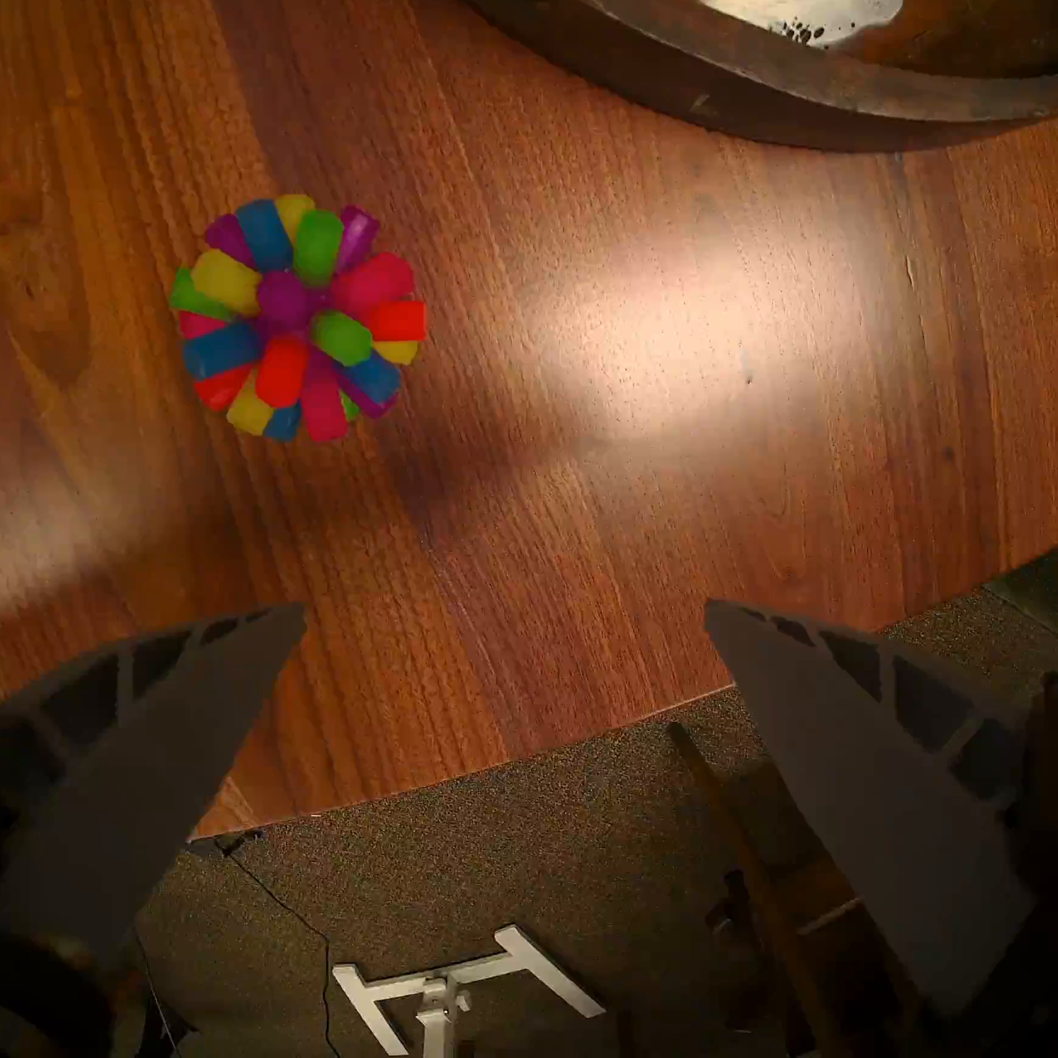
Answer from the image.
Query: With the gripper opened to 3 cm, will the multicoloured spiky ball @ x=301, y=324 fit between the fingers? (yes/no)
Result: no
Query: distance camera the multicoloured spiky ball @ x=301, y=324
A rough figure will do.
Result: Close to 15 cm.
